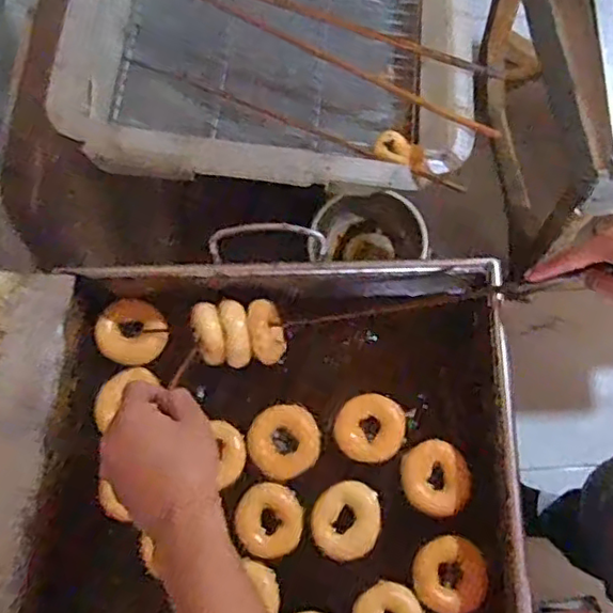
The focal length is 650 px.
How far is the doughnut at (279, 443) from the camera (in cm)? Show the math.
Endpoints: (283, 404), (283, 482)
Actual span ≈ 8.6 cm
Apparent span = 482 - 404 = 78 px
Depth = focal length · actual span / apparent span = 650 · 8.6 / 78 = 71.7 cm
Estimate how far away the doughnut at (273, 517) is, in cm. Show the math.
Endpoints: (269, 481), (269, 562)
Actual span ≈ 8.5 cm
Apparent span = 562 - 481 = 81 px
Depth = focal length · actual span / apparent span = 650 · 8.5 / 81 = 68.2 cm
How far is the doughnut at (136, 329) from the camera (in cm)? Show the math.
Endpoints: (93, 334), (169, 333)
Actual span ≈ 8.6 cm
Apparent span = √((169 - 93)² + (334 - 333)²) = 76 px
Depth = focal length · actual span / apparent span = 650 · 8.6 / 76 = 73.6 cm
